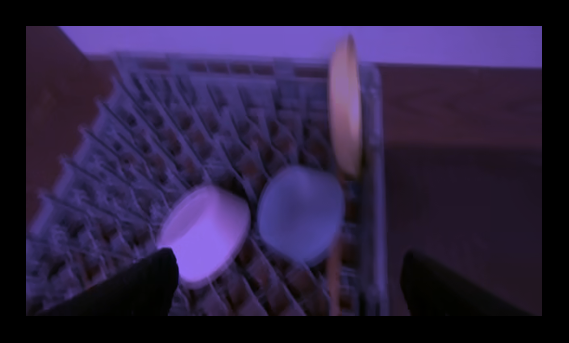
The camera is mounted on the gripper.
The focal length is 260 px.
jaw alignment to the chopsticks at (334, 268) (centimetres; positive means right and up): 6.4, -19.4
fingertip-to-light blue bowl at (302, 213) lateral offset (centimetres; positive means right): 1.9
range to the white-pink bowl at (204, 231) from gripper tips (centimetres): 20.6
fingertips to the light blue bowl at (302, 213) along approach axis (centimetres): 18.2
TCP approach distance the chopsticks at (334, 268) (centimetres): 18.2
